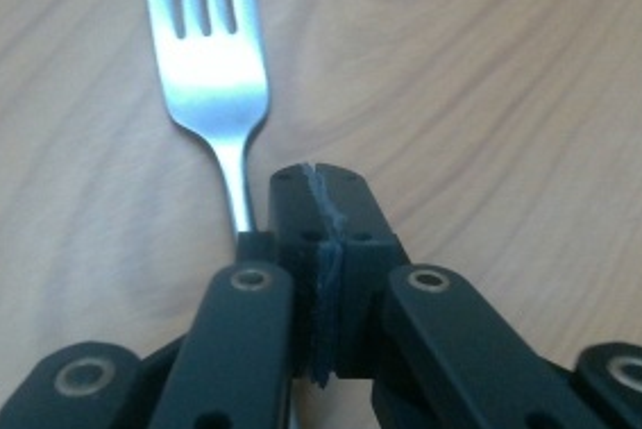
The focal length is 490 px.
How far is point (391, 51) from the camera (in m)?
0.12
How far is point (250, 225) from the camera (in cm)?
10.8
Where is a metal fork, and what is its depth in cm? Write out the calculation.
Location: (209, 60)
Opposite edges: (169, 110), (268, 96)
Apparent size = √((268 − 169)² + (110 − 96)²) = 100 px
Actual size ≈ 2.2 cm
Distance from the camera = focal length × actual size / apparent size = 490 × 2.2 / 100 = 10.8 cm
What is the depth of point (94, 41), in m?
0.11
